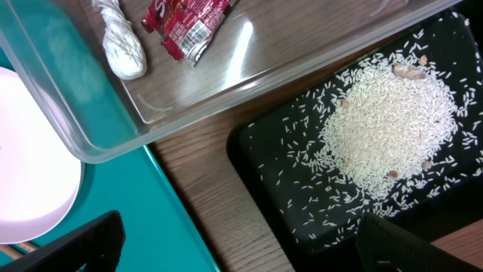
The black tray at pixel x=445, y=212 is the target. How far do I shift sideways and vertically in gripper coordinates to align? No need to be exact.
right 21 cm, then down 10 cm
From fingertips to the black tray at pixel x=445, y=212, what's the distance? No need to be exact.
26 cm
